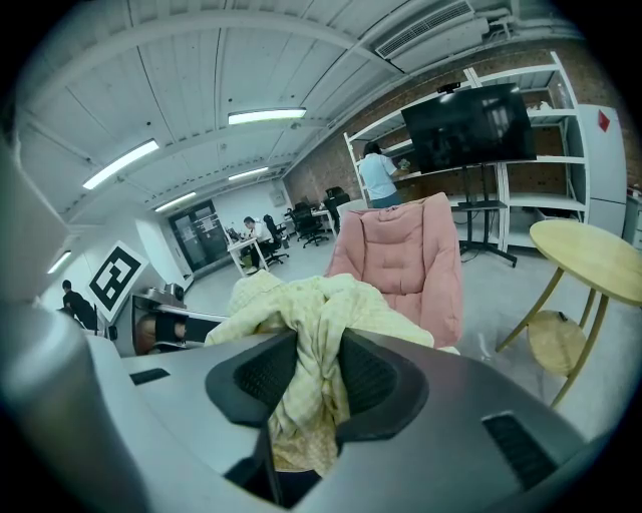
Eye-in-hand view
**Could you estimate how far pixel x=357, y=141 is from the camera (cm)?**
237 centimeters

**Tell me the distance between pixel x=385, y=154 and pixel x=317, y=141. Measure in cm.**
233 centimeters

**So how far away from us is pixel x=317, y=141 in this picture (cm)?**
340 centimeters

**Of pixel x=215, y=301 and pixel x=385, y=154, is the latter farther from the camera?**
no

